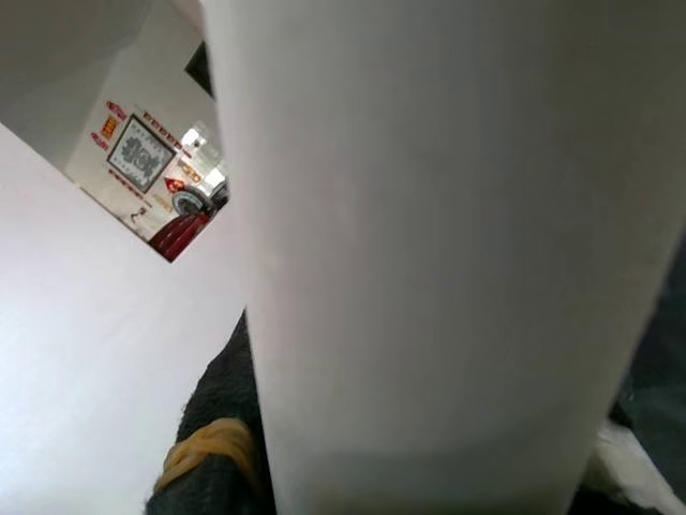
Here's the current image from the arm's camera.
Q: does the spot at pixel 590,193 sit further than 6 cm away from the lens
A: no
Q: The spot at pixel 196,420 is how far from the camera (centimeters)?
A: 6.3
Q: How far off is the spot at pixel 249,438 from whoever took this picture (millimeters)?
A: 62
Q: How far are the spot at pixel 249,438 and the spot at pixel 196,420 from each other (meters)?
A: 0.008
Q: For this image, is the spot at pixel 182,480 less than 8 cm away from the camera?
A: yes
